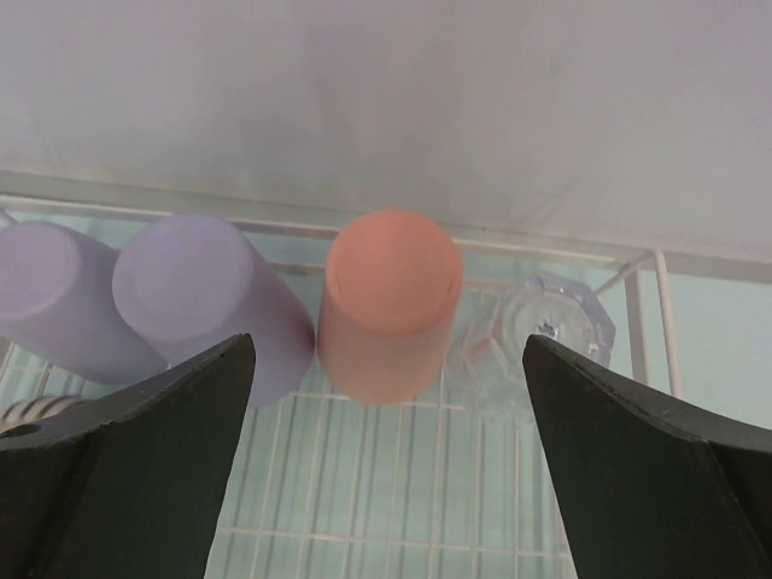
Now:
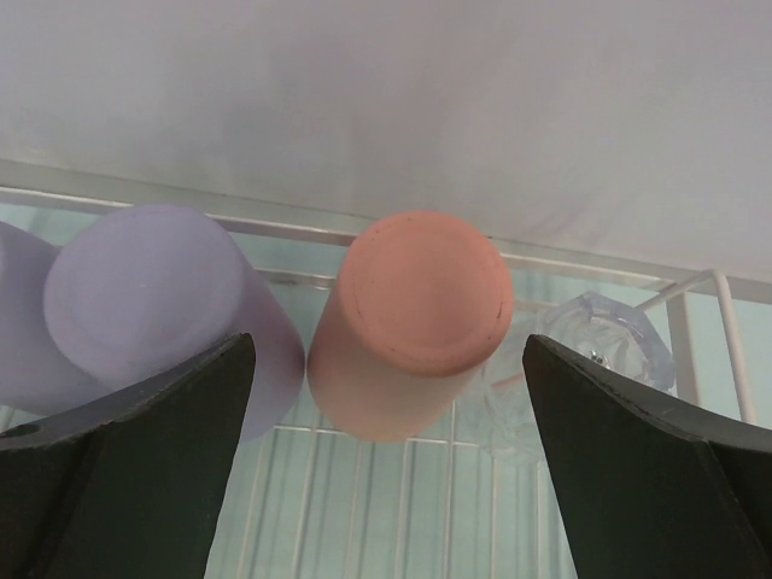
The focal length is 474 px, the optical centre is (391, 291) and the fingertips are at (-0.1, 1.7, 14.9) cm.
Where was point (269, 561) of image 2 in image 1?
[290, 508]
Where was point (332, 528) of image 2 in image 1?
[342, 482]
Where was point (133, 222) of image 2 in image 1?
[173, 227]
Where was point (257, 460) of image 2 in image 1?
[276, 422]
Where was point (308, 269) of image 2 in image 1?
[316, 261]
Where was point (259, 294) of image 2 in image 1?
[272, 283]
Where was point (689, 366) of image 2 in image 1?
[639, 336]
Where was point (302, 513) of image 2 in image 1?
[317, 467]
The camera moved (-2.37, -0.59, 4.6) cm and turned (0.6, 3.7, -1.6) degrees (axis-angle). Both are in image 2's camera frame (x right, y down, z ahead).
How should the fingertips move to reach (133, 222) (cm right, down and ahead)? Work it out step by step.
In image 1: (173, 227)
Lens distortion: small
Without the rotation = (173, 227) rotated by (-0.6, -3.7, 1.6) degrees = (137, 223)
Parallax in x = 137 − 133 = 4 px, too small to triangulate
Estimated depth ≈ 15.3 cm
Right of the camera = (x − centre x) × depth / focal length = (133 − 391) × 15.3 / 474 = -8.3 cm
Down from the camera = (y − centre y) × depth / focal length = (222 − 291) × 15.3 / 474 = -2.2 cm
From the fingertips = (right, down, depth) − fingertips = (-8.3, -2.2, 15.3) − (-0.1, 1.7, 14.9) = (-8.2, -3.9, 0.4) cm
Would the fingertips close on that exact spot? no
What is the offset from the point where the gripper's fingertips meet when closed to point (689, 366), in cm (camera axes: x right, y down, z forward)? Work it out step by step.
In image 1: (639, 336)
Lens distortion: small
Without the rotation = (639, 336) rotated by (-0.6, -3.7, 1.6) degrees = (600, 346)
Parallax in x = 600 − 689 = -89 px
Pixels from centre = 600 − 391 = 209 px
Depth = (focal length × move right − pixels from centre × move ahead) / parallax = (474 × (-2.37) − 209 × 4.6) / (-89) = (-1123.38 − 961.4) / (-89) = -2084.78 / (-89) = 23.4 cm
Right of the camera ≈ 14.9 cm
Down from the camera ≈ 3.7 cm
From the fingertips = (right, down, depth) − fingertips = (14.9, 3.7, 23.4) − (-0.1, 1.7, 14.9) = (15.0, 2.0, 8.5) cm
Would the fingertips close on that exact spot? no
